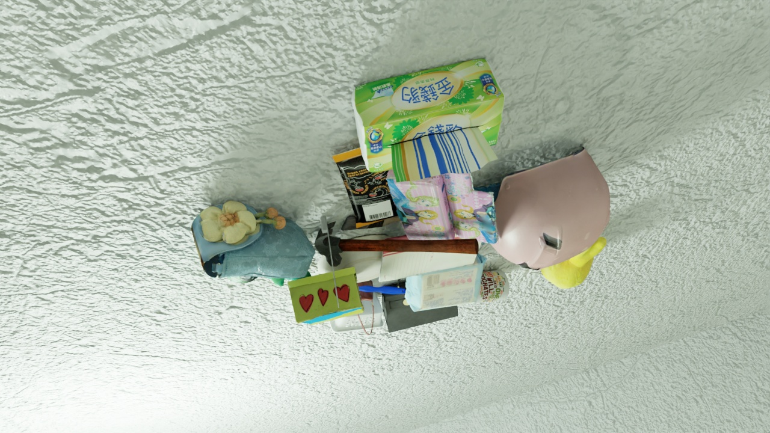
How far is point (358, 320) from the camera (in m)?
1.25
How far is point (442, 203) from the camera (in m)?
0.88
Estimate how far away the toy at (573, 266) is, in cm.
131.1
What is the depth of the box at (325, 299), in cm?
102.2
